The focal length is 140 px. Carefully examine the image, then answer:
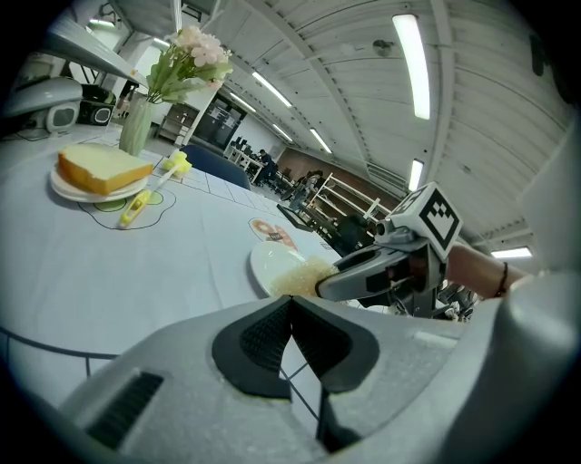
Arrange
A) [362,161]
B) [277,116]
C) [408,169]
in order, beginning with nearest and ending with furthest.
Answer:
[408,169] < [362,161] < [277,116]

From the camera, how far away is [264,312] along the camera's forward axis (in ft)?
0.25

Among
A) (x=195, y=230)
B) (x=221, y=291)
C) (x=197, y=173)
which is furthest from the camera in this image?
(x=197, y=173)

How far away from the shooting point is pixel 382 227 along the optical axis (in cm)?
16.9

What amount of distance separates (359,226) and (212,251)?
8.898 ft

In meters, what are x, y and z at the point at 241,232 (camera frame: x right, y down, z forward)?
(-0.089, 0.008, 0.245)

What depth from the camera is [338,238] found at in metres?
2.45

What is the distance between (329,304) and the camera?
0.09 m

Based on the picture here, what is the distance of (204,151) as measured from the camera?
1.352ft

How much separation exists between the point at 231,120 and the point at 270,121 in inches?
57.81

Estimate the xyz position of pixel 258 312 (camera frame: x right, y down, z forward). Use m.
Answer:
(-0.020, 0.052, 0.076)

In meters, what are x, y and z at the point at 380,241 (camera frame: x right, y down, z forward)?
(0.130, 0.019, 0.175)

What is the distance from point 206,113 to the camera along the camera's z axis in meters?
3.47

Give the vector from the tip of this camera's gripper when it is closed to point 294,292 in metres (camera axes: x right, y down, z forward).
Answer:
(-0.003, 0.020, 0.038)

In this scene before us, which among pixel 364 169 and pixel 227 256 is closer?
pixel 227 256

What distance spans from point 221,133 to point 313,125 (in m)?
3.29

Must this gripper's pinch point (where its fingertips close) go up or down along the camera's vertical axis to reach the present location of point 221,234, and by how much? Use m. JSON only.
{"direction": "up", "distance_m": 0.044}

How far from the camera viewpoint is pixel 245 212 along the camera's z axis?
0.33 metres

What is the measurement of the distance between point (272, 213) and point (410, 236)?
1.264 ft

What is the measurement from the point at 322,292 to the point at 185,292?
13.9cm

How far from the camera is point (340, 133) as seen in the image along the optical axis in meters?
3.24

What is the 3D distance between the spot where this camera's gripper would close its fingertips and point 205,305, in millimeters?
87

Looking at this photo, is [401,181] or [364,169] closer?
[401,181]

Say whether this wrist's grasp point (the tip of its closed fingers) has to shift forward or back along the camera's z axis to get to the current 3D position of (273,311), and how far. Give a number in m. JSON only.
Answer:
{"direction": "back", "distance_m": 0.030}

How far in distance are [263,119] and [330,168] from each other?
3.05 metres

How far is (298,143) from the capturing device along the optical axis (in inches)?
180.67

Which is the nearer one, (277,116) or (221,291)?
(221,291)
